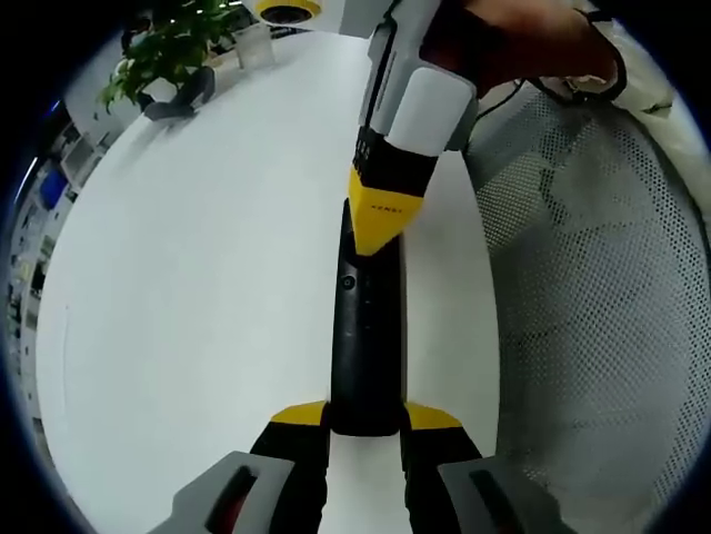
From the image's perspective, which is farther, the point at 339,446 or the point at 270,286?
the point at 270,286

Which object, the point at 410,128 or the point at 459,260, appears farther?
the point at 459,260

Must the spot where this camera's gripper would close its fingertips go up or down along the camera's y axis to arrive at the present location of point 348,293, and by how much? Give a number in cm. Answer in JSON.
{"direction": "up", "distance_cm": 4.5}

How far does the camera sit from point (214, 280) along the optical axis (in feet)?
0.498

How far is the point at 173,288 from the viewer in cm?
14.9

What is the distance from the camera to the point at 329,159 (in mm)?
193

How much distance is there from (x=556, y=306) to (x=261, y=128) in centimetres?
35.2

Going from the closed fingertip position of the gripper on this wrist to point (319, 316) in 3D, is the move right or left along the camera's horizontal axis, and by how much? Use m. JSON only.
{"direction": "left", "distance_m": 0.027}

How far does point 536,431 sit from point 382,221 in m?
0.195

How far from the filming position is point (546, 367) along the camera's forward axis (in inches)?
5.31

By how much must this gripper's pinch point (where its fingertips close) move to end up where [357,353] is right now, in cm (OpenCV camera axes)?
(-0.3, -1.3, 0.1)

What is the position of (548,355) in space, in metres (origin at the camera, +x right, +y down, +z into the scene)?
(0.140, 0.055, 0.136)

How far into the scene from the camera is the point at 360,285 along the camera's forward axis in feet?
0.455

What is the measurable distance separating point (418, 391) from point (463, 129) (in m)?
0.140

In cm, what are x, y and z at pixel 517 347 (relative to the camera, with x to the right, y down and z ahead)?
(12.7, 5.3, 16.5)

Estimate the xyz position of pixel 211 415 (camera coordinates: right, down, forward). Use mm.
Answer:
(-108, 91, 118)

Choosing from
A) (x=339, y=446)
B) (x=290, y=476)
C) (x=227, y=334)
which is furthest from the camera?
(x=227, y=334)

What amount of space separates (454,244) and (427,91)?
0.122m

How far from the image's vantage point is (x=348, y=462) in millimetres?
113

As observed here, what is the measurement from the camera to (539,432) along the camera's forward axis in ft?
0.396

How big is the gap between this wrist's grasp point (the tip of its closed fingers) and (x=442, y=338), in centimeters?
5.4

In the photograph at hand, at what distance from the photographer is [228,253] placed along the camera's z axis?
0.524ft

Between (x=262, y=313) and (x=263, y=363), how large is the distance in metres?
0.033

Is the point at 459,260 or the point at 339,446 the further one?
the point at 459,260

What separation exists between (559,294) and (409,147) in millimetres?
156

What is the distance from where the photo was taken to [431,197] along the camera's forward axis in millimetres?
177

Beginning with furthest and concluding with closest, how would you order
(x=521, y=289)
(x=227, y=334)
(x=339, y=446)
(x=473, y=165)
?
(x=473, y=165) → (x=521, y=289) → (x=227, y=334) → (x=339, y=446)
